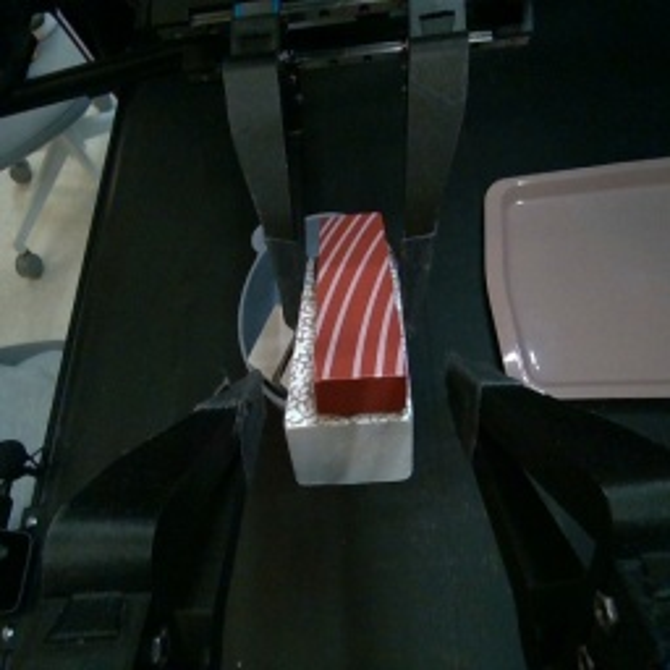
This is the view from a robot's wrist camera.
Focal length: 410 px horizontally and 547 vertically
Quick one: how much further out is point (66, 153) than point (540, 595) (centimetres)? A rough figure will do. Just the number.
166
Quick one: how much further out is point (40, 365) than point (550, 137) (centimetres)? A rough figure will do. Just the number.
29
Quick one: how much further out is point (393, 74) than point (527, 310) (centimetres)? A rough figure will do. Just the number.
14
